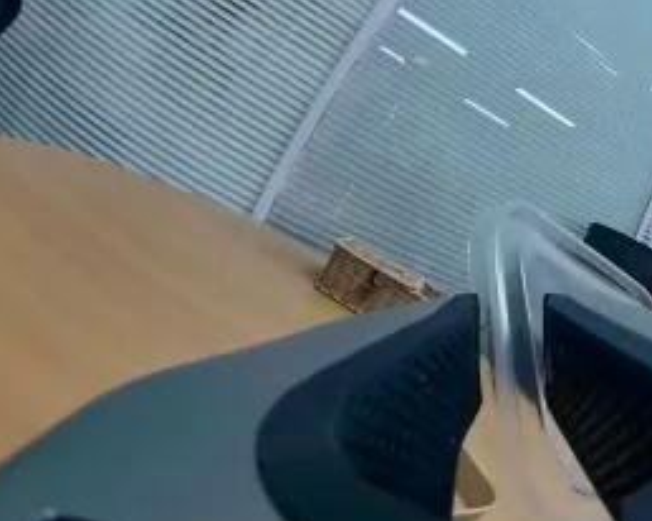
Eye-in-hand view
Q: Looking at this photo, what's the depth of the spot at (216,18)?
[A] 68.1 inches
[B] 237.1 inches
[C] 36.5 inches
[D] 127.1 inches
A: [C]
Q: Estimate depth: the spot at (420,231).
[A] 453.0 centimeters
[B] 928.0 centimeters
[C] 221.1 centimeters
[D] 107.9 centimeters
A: [D]
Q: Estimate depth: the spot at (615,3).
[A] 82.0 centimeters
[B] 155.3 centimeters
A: [A]
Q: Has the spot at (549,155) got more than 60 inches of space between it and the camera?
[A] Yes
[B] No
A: [B]
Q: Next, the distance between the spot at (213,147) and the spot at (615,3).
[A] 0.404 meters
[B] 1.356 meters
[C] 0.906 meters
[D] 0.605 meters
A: [B]
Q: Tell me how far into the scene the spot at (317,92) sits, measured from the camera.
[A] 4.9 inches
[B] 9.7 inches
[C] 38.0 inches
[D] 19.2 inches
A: [C]
